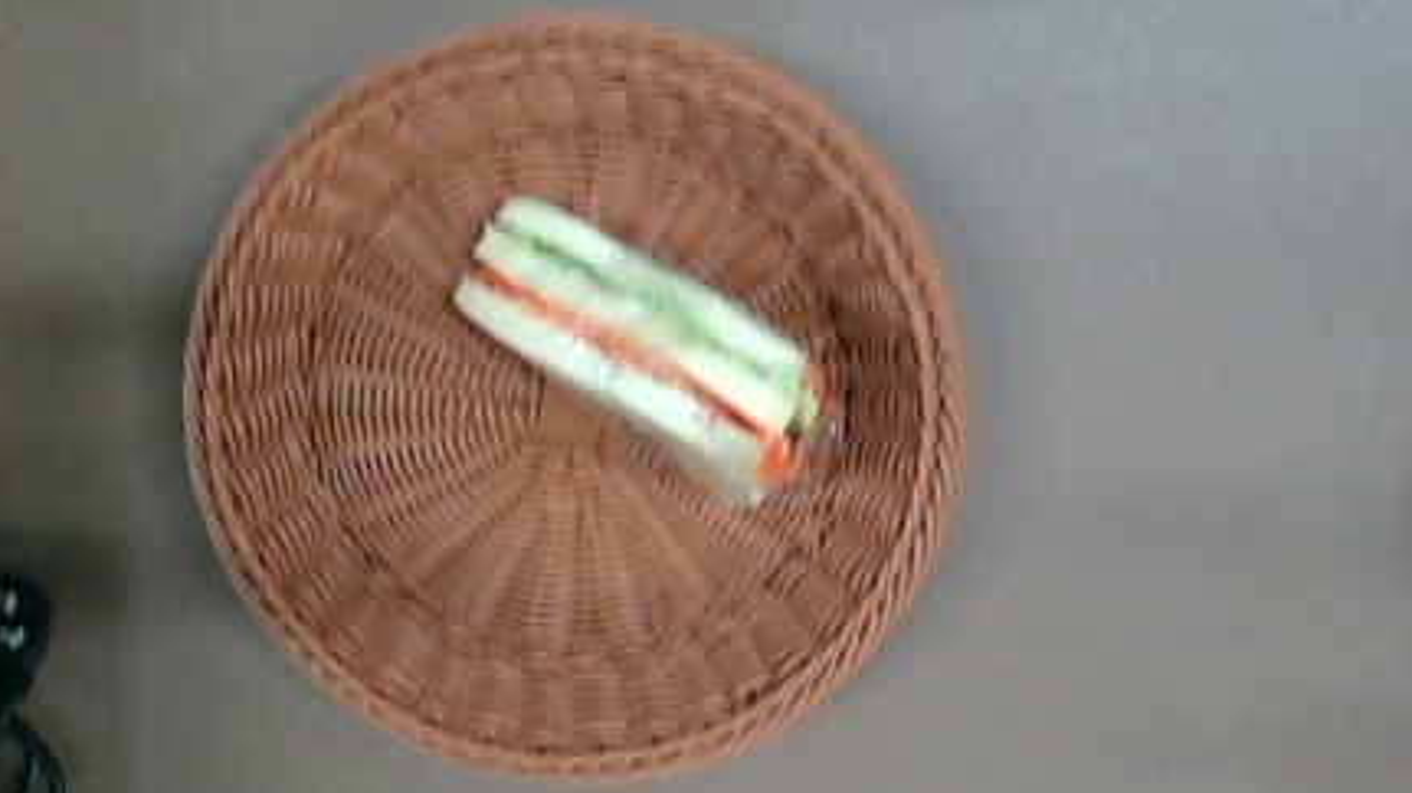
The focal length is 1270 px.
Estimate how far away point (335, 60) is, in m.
0.488
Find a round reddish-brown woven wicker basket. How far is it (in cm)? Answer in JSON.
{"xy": [502, 578], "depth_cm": 53.7}
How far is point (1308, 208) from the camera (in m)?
0.499
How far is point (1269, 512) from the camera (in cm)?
53.8
